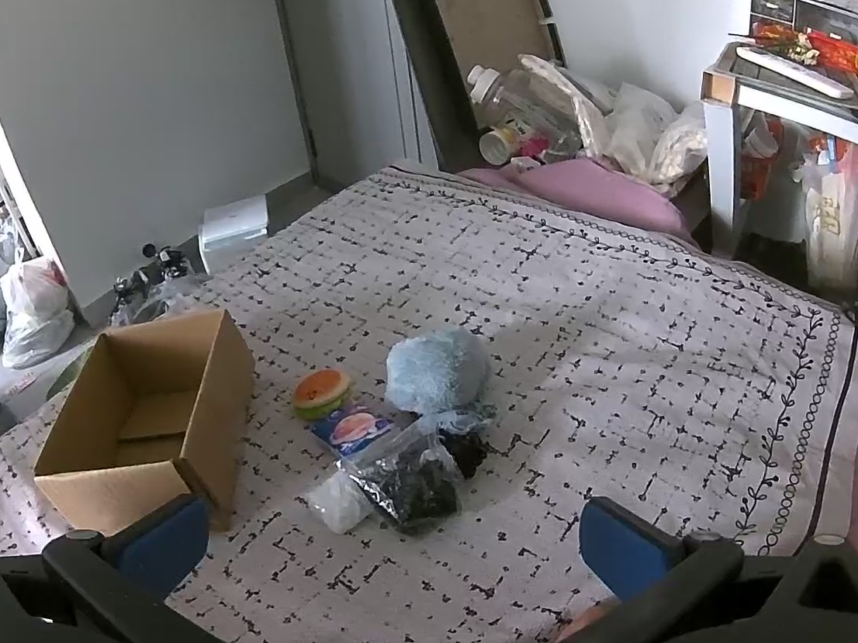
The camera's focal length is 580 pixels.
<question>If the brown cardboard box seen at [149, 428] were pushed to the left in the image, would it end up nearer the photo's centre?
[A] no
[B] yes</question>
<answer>A</answer>
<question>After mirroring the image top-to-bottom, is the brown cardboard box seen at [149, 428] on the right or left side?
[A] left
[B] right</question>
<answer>A</answer>
